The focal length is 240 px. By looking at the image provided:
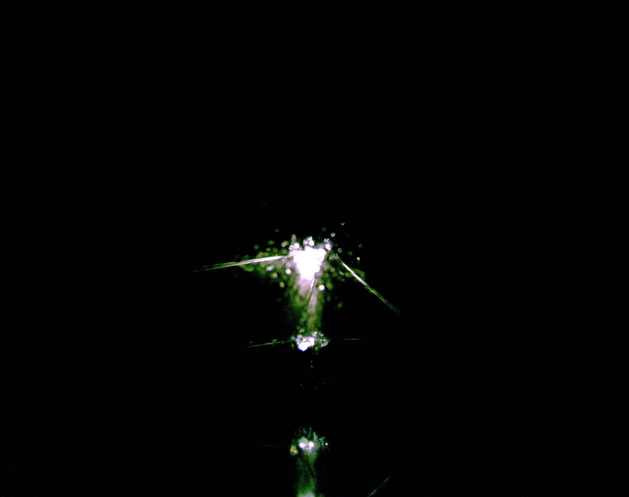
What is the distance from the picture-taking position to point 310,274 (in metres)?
14.1

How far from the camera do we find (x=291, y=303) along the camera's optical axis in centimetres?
661

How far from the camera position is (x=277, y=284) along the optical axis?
9.92 metres

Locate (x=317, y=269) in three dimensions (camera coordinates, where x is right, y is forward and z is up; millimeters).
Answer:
(-100, 17285, -1657)

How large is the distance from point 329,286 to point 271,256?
73.8ft

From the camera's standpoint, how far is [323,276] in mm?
13064

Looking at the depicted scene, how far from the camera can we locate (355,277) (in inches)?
491

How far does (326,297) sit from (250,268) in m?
13.1

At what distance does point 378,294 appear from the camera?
7452mm

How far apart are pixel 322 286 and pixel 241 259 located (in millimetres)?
55820

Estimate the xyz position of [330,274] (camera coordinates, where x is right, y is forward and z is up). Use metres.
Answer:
(0.68, 13.81, -1.59)

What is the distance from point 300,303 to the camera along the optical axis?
264 inches

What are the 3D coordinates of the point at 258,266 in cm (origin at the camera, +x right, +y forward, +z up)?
(-535, 2067, -166)

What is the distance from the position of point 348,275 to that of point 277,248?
18971mm

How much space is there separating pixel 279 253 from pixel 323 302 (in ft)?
81.8

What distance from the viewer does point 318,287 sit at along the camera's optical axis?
9017 mm

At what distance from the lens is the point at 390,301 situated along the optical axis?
6168mm
